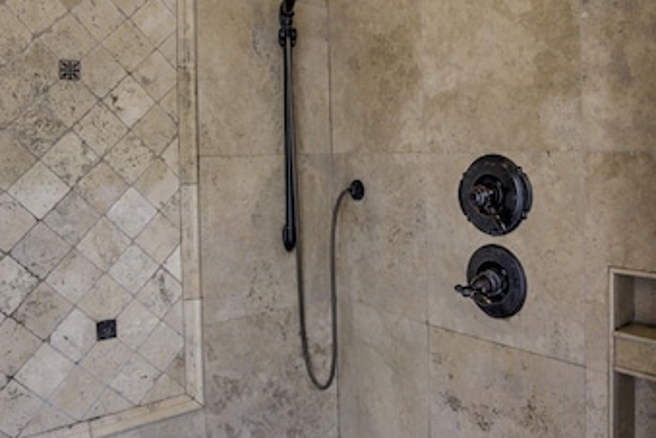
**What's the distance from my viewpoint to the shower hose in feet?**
Approx. 6.5 feet

